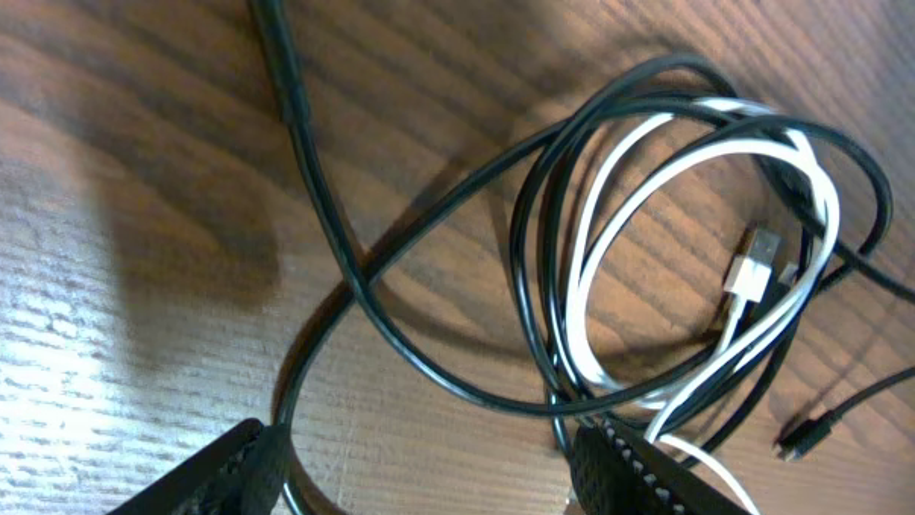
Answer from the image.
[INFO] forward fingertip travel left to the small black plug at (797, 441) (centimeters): 10.9
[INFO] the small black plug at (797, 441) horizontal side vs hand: right
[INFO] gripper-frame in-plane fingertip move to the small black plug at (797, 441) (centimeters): 17.9 right, then 10.7 down
